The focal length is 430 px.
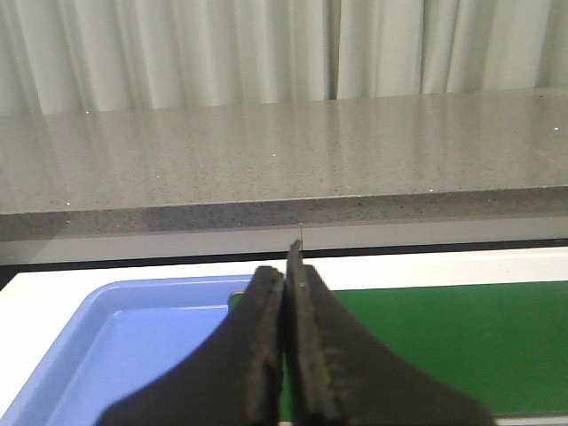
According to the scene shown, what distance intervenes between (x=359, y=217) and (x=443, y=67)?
2.305 feet

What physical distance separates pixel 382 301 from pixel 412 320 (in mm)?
36

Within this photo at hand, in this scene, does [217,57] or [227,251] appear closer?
[227,251]

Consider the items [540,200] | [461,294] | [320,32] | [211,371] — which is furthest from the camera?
[320,32]

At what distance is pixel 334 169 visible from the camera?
0.684 m

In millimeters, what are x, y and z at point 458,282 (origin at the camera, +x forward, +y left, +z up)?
(551, -218, -112)

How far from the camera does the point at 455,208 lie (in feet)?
1.923

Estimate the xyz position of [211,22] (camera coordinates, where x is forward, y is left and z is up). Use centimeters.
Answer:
(106.7, 17.8, 41.6)

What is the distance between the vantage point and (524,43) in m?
1.096

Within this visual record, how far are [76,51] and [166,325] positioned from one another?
88.4 centimetres

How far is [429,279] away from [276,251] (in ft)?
0.696

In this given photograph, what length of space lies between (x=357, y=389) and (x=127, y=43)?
1206 mm

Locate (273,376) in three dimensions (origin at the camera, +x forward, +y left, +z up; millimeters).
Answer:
(81, 2, -34)

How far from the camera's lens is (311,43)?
1.100m

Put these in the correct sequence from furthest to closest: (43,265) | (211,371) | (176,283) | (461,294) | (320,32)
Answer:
(320,32)
(43,265)
(176,283)
(461,294)
(211,371)

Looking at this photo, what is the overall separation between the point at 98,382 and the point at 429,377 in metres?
0.457

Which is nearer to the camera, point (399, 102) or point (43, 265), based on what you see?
point (43, 265)

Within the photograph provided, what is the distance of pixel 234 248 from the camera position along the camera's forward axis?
630 mm

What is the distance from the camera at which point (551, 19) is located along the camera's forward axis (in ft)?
3.506

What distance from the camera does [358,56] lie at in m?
1.122

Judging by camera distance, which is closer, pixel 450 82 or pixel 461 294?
pixel 461 294

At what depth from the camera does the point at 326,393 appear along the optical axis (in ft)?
0.208

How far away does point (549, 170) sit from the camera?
616 mm
